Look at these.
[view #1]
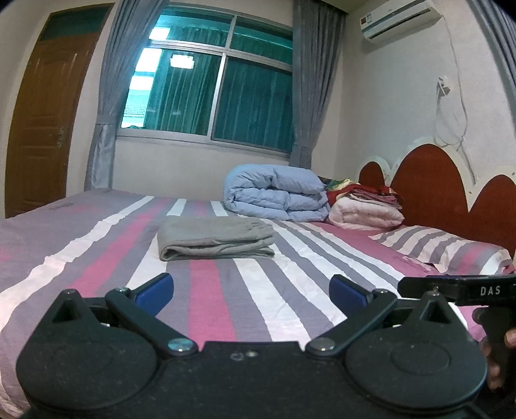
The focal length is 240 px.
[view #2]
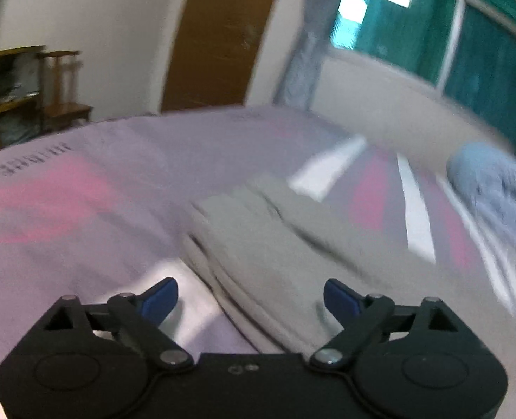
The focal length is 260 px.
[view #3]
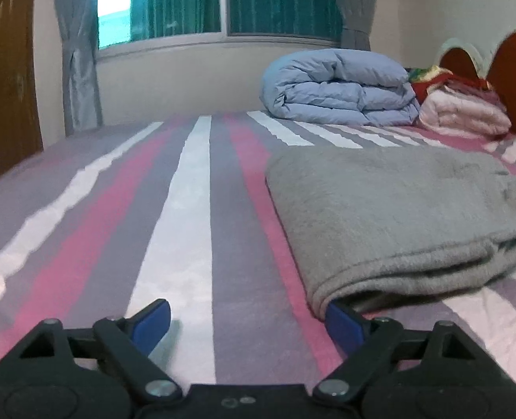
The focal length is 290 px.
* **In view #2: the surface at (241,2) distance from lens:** 143.5 cm.
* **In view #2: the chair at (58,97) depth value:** 114.8 cm.
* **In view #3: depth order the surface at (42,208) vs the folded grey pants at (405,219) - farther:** The surface at (42,208).
